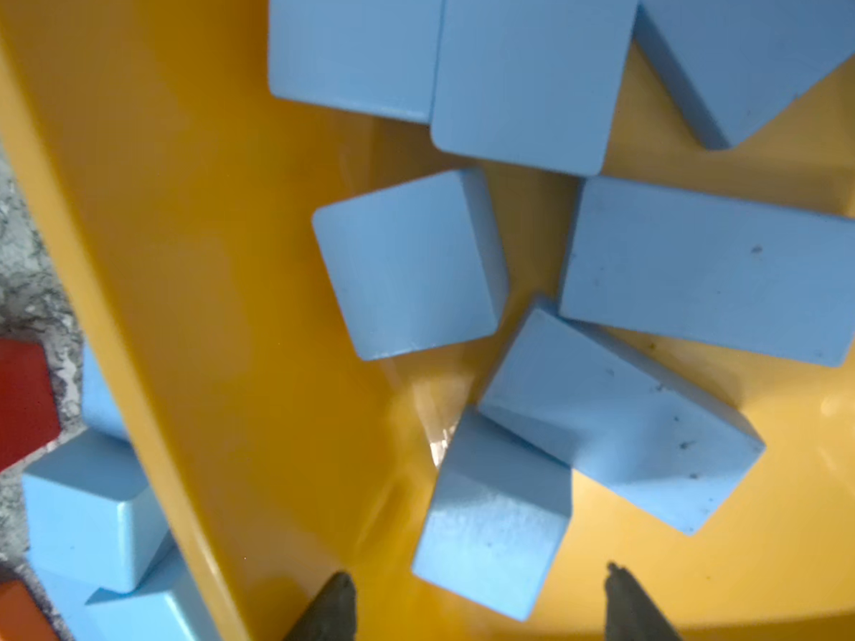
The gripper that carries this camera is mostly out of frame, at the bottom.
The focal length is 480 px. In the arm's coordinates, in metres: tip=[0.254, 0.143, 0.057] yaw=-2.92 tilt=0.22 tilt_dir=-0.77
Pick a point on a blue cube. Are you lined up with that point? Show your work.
Blue cube: pixel (493, 515)
Spot straight below the gripper: (493, 552)
Offset right in the image ~ 0.000 m
Offset up in the image ~ 0.008 m
Image right, in the arm's axes = (cos(yaw), sin(yaw)) = (cos(-2.92), sin(-2.92)) = (-0.976, -0.220)
Image up, in the arm's axes = (-sin(yaw), cos(yaw)) = (0.220, -0.976)
Move = offset right * image right + offset up * image up = 0.000 * (-0.976, -0.220) + 0.008 * (0.220, -0.976) = (0.002, -0.008) m
New position = tip + move = (0.254, 0.143) + (0.002, -0.008) = (0.256, 0.135) m
Distance to move = sqrt(0.002**2 + (-0.008)**2) = 0.008 m
Lined up (within 0.02 m)? 0.008 < 0.02, so yes
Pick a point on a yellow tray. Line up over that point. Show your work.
Yellow tray: pixel (110, 209)
Spot straight below the gripper: (493, 552)
Offset right in the image ~ -0.050 m
Offset up in the image ~ 0.071 m
Image right, in the arm's axes = (cos(yaw), sin(yaw)) = (cos(-2.92), sin(-2.92)) = (-0.976, -0.220)
Image up, in the arm's axes = (-sin(yaw), cos(yaw)) = (0.220, -0.976)
Move = offset right * image right + offset up * image up = -0.050 * (-0.976, -0.220) + 0.071 * (0.220, -0.976) = (0.064, -0.058) m
New position = tip + move = (0.254, 0.143) + (0.064, -0.058) = (0.318, 0.085) m
Distance to move = sqrt(0.064**2 + (-0.058)**2) = 0.086 m
Already lined up (within 0.02 m)? 0.086 >= 0.02, so no
